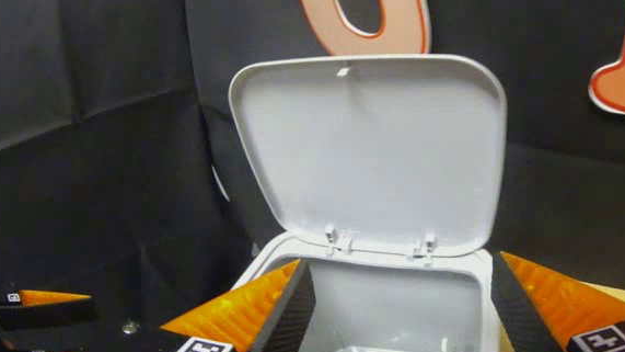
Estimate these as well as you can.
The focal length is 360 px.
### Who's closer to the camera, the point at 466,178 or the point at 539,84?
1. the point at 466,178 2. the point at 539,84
1.

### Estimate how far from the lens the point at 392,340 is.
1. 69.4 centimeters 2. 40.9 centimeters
2.

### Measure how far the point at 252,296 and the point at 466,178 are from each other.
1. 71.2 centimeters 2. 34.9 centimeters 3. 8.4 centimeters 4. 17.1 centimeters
4.

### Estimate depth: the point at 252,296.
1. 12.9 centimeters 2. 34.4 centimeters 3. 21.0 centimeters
1.

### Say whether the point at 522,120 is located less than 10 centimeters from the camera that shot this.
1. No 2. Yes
1.

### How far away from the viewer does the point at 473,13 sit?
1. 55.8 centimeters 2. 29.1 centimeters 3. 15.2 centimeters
2.

